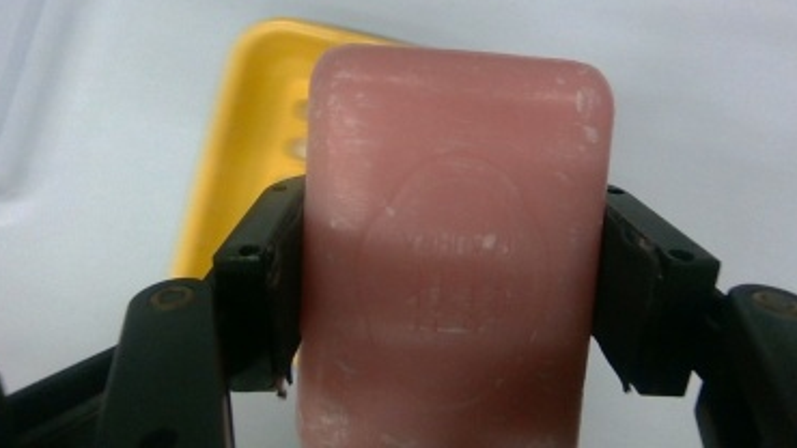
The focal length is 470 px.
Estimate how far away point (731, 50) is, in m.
0.215
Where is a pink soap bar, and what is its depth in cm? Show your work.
Location: (459, 138)
Edge pixels: (307, 244), (597, 260)
Span in pixels = √((597 − 307)² + (260 − 244)²) = 290 px
Real span ≈ 4.9 cm
Depth = focal length × real span / span in pixels = 470 × 4.9 / 290 = 7.9 cm
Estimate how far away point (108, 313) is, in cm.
21.5
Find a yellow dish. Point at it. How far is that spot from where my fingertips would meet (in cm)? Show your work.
Where the fingertips would meet: pixel (430, 216), depth ≈ 11.2 cm
Yellow dish: pixel (255, 143), depth ≈ 19.7 cm
Forward = object depth − fingertip depth = 19.7 − 11.2 = 8.5 cm
Right of the fingertips ≈ -6.7 cm
Down from the fingertips ≈ -2.6 cm
Straight-line distance = √(forward² + right² + down²) = √(8.5² + (-6.7)² + (-2.6)²) = 11.1 cm
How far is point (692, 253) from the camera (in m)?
0.068
